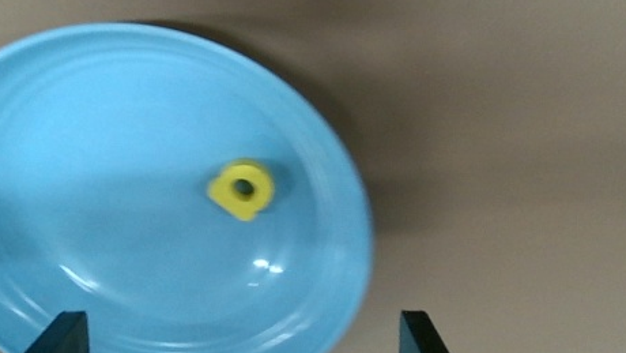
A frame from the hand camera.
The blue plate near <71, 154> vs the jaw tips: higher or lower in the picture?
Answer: Higher.
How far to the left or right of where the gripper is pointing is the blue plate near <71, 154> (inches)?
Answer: 3 in left.
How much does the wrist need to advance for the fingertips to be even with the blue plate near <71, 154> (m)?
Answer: About 0.07 m.
